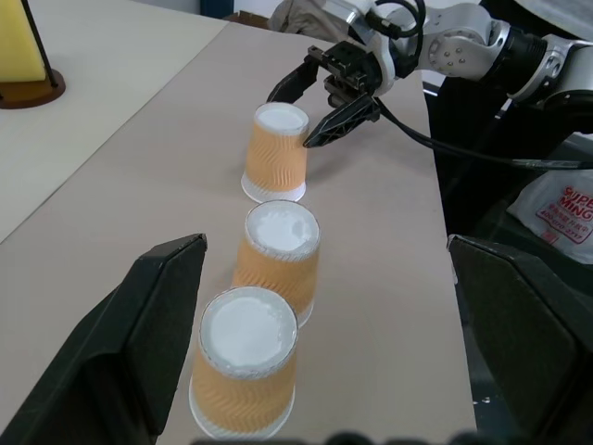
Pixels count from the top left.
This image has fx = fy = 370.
| distance camera to point <376, 298> | 12 inches |
| point <442, 272> distance from viewpoint | 13 inches |
| point <225, 171> z-depth | 16 inches |
